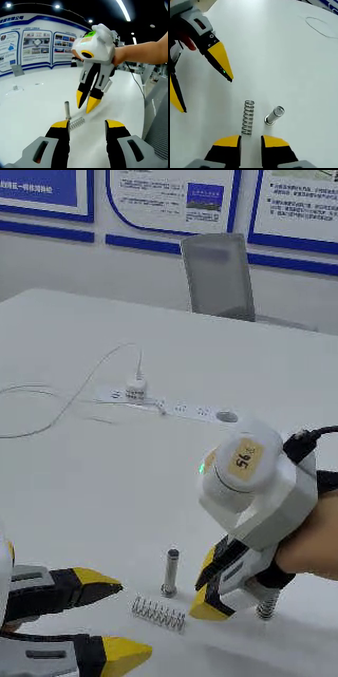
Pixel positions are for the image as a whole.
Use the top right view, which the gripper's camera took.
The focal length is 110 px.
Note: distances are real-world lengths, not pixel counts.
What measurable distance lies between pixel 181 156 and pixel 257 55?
0.245 meters

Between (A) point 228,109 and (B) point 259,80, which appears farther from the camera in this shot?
(B) point 259,80

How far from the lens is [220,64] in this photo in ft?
0.382

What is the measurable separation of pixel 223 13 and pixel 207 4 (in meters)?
2.987

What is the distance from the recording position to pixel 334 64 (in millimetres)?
235

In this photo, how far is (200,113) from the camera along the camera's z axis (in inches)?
6.27

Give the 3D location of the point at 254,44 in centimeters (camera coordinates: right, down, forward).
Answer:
(0.0, -9.3, 24.3)

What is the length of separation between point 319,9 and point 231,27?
613mm

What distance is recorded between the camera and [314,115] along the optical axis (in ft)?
0.548

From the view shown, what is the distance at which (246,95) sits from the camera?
181mm

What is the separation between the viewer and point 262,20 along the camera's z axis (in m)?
0.306

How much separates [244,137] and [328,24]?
0.559m

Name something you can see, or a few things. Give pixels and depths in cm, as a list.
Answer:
- spring (248,116): 15.9 cm

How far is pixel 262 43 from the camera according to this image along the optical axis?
0.809 ft

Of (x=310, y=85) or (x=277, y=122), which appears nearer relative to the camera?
(x=277, y=122)

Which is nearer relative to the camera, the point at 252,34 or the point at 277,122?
the point at 277,122

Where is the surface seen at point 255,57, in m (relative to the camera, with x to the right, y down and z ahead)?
(0.004, -0.056, 0.223)

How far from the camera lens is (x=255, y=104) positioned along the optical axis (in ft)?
0.570
